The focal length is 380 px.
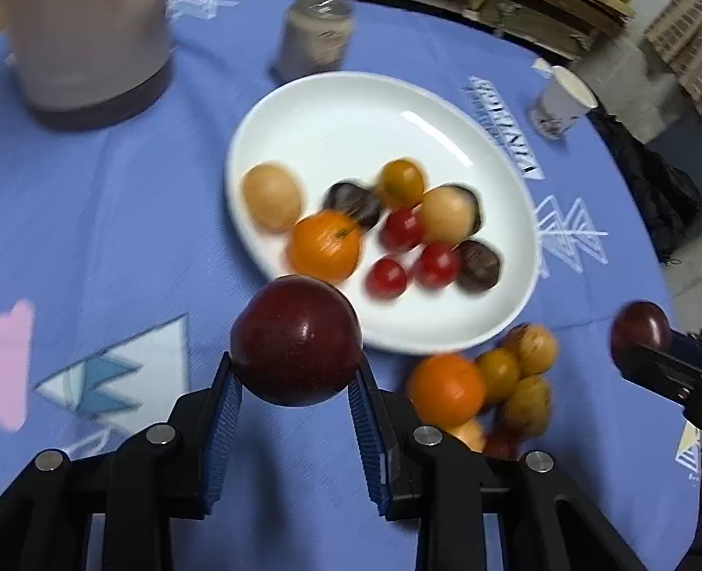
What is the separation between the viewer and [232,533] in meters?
0.185

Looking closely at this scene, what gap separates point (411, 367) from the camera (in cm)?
25.9

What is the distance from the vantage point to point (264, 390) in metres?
0.099

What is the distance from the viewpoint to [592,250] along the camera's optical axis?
38.0cm

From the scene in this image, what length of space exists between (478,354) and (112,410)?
258 mm

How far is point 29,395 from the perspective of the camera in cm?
17.2

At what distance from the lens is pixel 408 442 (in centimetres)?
8.2

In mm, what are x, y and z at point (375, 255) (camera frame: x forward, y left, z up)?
(280, -18, 22)

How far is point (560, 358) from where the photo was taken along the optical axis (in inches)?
12.04

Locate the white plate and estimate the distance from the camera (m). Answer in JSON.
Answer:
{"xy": [356, 111], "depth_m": 0.330}

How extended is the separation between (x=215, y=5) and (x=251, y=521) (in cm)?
52.7

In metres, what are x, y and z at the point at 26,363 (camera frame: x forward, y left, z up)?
(0.178, 0.207, -0.055)

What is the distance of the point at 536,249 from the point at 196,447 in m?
0.299

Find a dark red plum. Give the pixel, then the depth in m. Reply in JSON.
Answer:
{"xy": [297, 341], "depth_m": 0.096}

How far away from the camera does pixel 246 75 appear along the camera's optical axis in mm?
328

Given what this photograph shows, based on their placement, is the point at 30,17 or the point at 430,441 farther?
the point at 30,17

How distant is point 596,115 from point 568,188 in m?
1.104

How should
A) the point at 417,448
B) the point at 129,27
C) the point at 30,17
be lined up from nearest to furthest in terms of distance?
1. the point at 417,448
2. the point at 30,17
3. the point at 129,27

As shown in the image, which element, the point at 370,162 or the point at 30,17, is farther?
the point at 370,162
